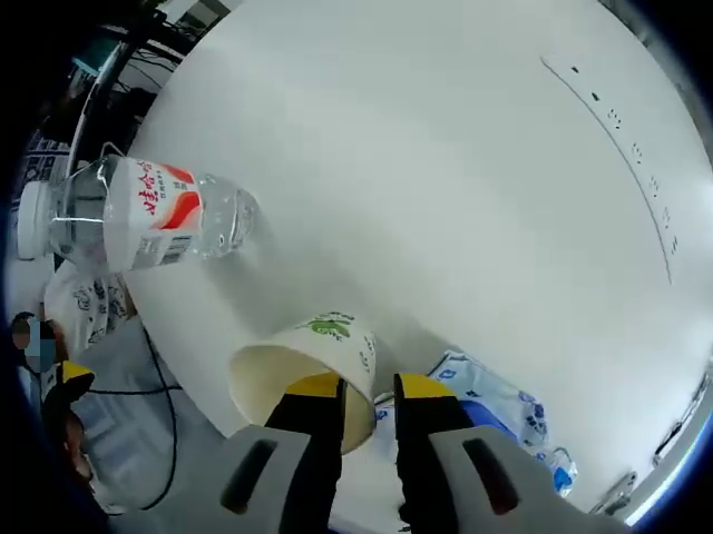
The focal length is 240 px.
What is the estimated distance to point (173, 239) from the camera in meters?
0.09

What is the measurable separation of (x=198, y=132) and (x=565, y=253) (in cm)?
34.7

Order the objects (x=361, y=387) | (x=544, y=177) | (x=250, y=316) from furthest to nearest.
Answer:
(x=250, y=316) → (x=544, y=177) → (x=361, y=387)

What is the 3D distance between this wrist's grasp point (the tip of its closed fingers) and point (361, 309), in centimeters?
4.3

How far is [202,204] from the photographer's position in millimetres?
104

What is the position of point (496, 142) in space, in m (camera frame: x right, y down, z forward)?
(0.087, -0.087, 0.124)

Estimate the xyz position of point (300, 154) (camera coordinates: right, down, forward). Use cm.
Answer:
(-4.8, -8.4, 15.0)

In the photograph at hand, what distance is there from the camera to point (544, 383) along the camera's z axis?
13.6cm

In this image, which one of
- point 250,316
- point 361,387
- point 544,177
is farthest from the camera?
point 250,316

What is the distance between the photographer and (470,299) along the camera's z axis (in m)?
0.14

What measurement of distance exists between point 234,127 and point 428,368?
25.7 centimetres

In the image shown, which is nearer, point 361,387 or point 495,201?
point 361,387

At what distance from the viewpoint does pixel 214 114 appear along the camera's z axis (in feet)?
0.53

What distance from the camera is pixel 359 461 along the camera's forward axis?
17.6 centimetres

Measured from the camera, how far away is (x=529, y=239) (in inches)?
5.06

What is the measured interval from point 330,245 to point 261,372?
0.297 ft

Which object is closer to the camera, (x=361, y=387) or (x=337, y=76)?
(x=361, y=387)

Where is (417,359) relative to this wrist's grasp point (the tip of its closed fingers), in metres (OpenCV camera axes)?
(0.023, 0.007, 0.025)

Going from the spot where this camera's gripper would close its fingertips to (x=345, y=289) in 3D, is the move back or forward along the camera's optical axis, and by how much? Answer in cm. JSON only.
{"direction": "forward", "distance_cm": 2.8}

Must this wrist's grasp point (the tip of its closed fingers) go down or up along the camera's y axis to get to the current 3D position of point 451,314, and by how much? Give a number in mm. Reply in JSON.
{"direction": "up", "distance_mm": 27}

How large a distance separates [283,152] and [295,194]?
0.119ft

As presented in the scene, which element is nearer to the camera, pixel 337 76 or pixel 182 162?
pixel 337 76

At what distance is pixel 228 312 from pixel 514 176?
0.25 meters

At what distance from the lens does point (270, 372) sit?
0.11 m

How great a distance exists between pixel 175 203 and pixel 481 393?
0.22 m

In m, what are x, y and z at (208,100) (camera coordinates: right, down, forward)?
(-0.173, -0.187, 0.161)

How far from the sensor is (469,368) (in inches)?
5.23
